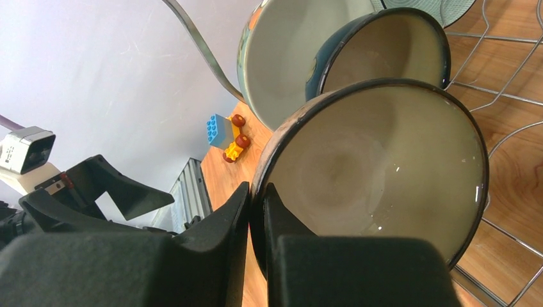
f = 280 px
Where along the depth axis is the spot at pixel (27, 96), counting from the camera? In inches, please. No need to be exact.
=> 22in
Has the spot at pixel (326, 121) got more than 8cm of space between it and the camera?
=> Yes
